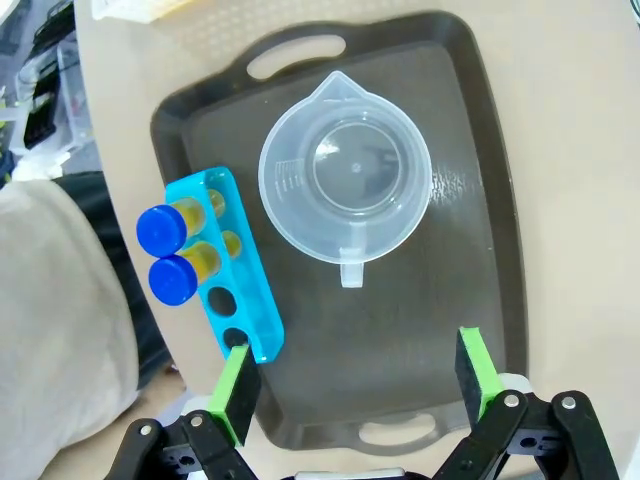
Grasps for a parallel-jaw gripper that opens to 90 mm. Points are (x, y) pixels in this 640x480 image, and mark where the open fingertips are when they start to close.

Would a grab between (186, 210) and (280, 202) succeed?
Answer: No

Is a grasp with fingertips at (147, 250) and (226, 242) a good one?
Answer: Yes

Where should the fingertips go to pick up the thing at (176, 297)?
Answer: [[144, 260], [235, 255]]

